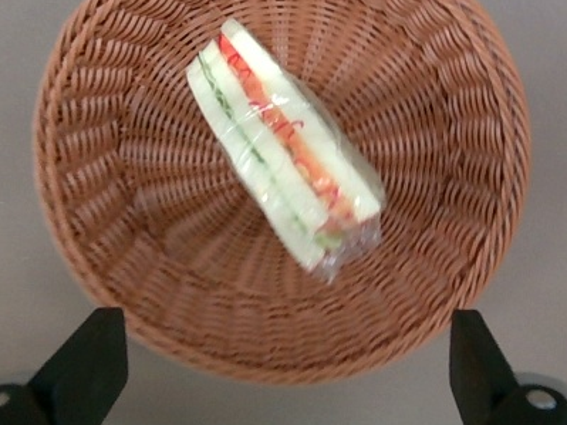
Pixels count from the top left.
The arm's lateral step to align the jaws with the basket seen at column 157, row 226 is 10.8 cm to the left.
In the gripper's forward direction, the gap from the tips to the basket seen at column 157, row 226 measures 21.0 cm.
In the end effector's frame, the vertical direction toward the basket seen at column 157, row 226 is down.
